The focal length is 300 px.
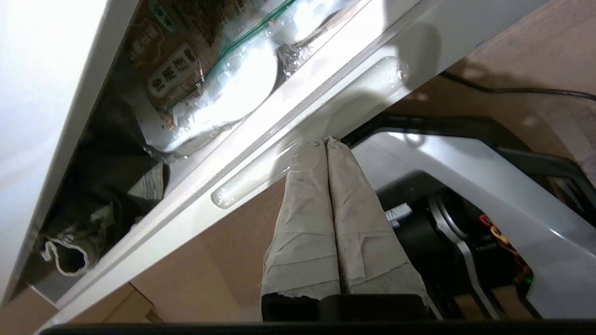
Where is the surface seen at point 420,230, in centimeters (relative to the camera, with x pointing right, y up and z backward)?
(22.1, -10.8, -55.4)

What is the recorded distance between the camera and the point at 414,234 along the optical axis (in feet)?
1.844

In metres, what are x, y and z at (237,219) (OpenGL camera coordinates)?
(-0.234, -0.173, -1.098)

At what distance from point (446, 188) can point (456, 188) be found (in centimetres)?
1.8

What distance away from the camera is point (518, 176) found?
46.1 centimetres

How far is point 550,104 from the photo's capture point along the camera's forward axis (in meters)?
0.582

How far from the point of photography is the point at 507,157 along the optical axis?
1.543 feet

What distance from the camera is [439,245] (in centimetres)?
55.3

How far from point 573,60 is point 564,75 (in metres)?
0.028

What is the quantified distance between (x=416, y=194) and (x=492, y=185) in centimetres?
11.4

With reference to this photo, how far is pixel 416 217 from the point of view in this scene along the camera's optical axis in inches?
21.33

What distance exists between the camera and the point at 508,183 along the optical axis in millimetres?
459

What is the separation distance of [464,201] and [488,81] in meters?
0.279

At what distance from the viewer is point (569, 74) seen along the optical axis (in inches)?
21.25

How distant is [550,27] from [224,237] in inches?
44.60

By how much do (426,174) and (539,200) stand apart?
170 millimetres

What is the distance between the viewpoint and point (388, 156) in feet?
1.630

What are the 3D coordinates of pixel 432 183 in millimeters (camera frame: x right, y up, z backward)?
(217, -18, -495)
